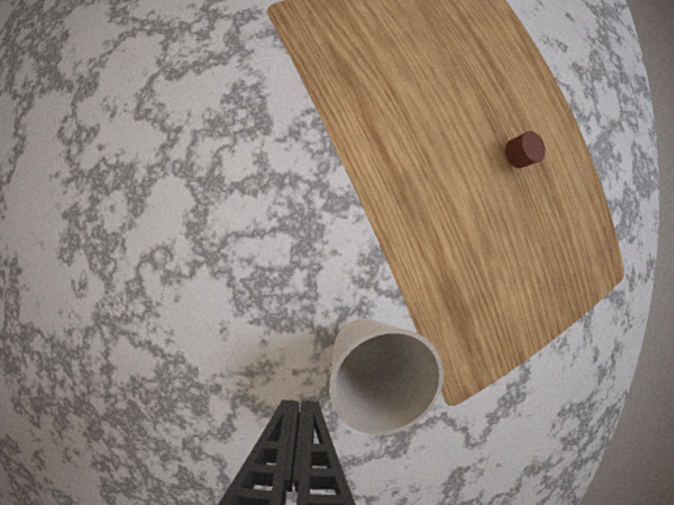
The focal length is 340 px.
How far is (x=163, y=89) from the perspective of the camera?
258mm

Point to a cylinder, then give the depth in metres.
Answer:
(525,149), 0.264 metres

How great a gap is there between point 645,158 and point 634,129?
0.04 metres

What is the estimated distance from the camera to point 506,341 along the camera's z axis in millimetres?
295

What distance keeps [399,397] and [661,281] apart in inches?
72.07

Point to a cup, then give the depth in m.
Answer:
(383, 377), 0.263 m

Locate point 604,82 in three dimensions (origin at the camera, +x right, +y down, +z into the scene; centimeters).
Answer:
(36.6, -22.6, 31.4)

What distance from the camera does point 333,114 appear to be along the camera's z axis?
0.28 meters

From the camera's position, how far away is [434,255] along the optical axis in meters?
0.29

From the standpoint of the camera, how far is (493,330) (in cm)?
29.3

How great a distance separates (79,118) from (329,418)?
0.38 m

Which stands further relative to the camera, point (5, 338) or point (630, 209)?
point (630, 209)

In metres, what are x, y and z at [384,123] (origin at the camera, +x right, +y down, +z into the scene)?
(0.042, -0.114, 0.280)

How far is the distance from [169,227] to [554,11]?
53.9 cm

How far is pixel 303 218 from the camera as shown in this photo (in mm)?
274

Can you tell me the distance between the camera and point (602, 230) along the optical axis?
31.0 centimetres

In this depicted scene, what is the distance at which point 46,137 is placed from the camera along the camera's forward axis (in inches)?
9.54

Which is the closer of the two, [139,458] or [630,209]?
[139,458]

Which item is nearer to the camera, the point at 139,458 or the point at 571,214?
the point at 139,458
